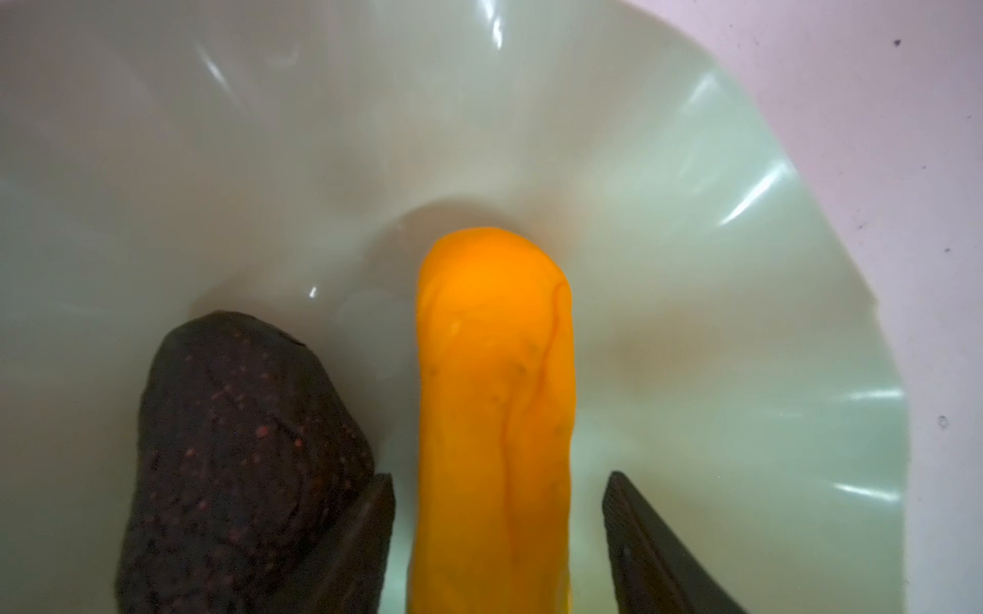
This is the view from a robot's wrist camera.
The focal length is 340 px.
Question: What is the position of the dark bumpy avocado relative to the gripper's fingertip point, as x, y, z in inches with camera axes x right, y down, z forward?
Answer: -2.0, -0.7, -0.8

